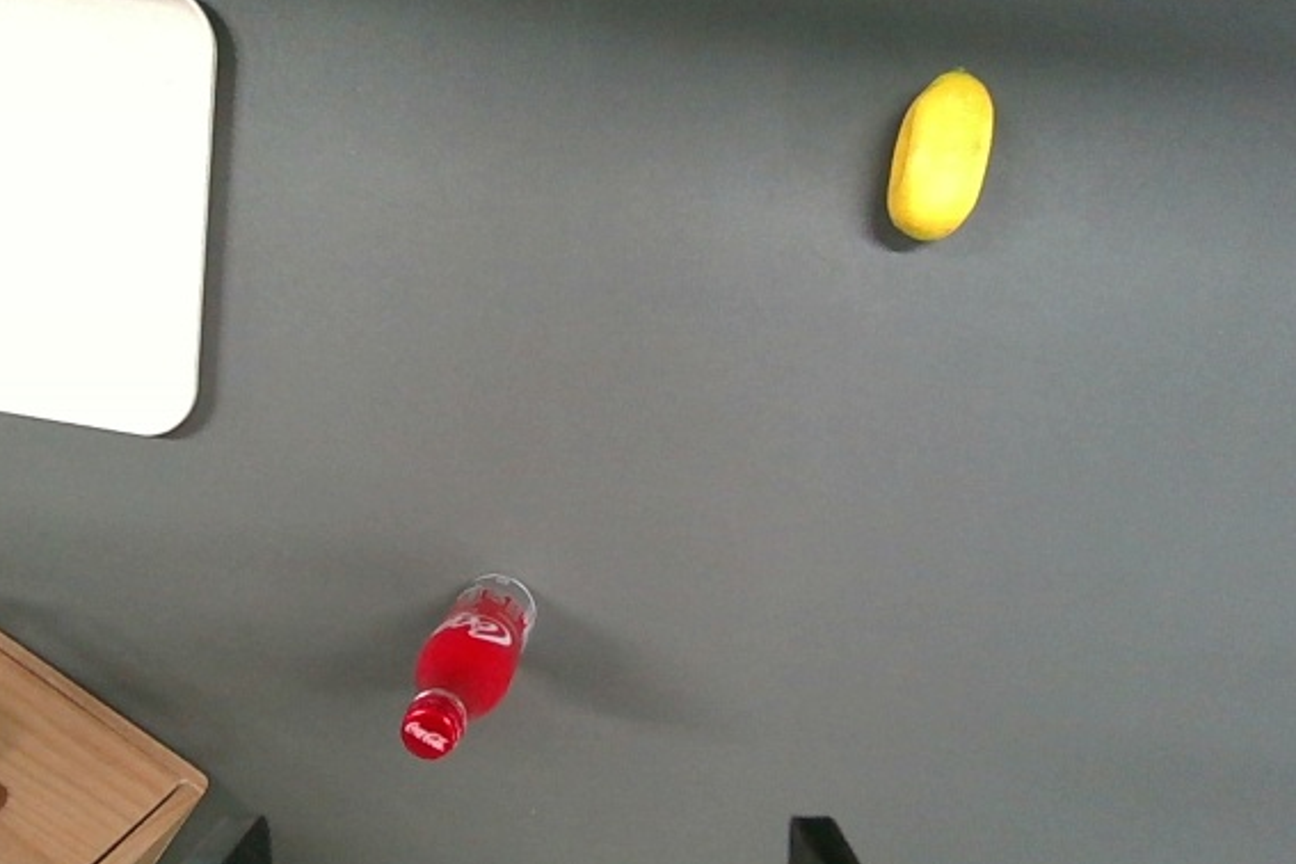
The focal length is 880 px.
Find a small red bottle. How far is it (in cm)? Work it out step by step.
Pixel: (469, 657)
Edges: (424, 647), (506, 687)
Apparent size = √((506 - 424)² + (687 - 647)²) = 91 px
Real size ≈ 5.0 cm
Depth = focal length × real size / apparent size = 880 × 5.0 / 91 = 48.4 cm
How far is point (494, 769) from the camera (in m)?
0.623
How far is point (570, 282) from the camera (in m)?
0.545
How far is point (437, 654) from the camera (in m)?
0.469
